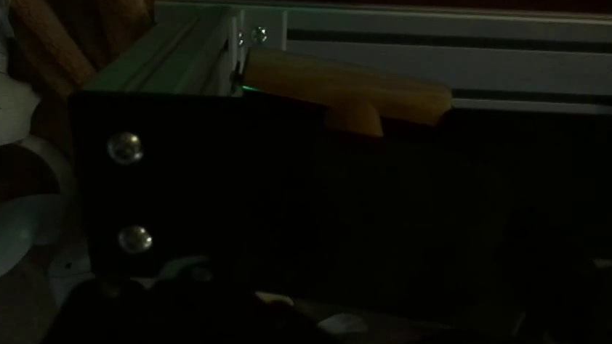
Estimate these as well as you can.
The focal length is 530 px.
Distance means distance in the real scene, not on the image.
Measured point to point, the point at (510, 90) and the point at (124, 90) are 32.1cm apart.
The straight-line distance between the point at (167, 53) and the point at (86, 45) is 19.5cm.
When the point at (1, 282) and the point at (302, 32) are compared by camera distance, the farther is the point at (1, 282).
